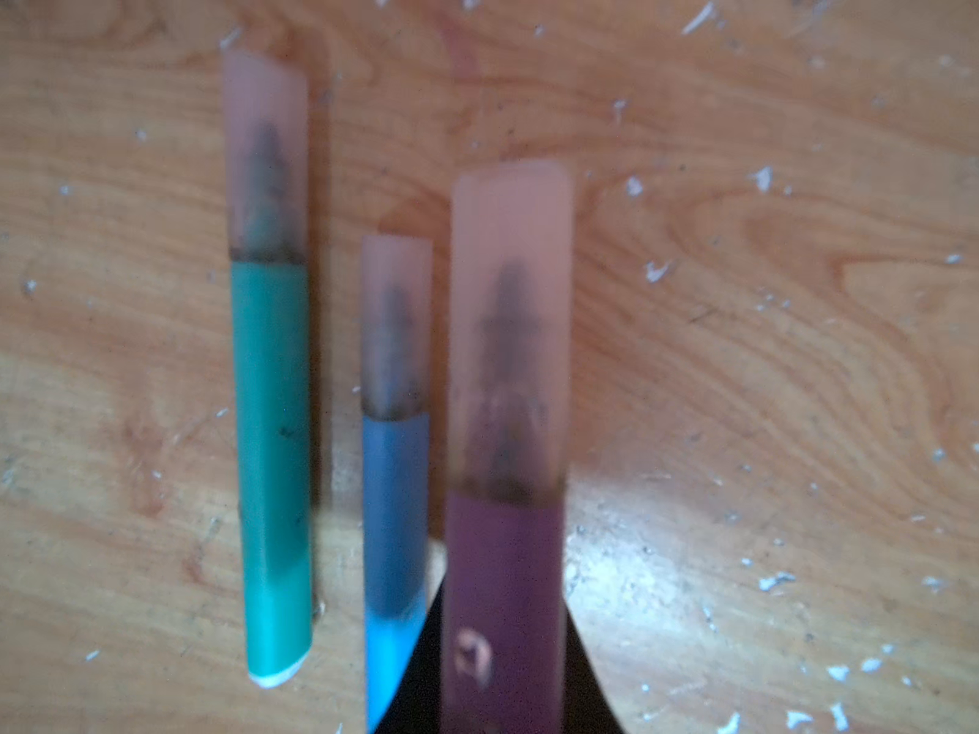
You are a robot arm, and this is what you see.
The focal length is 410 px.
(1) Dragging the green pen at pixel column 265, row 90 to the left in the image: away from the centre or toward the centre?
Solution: Away from the centre
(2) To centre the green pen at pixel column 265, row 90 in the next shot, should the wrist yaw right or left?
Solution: Left
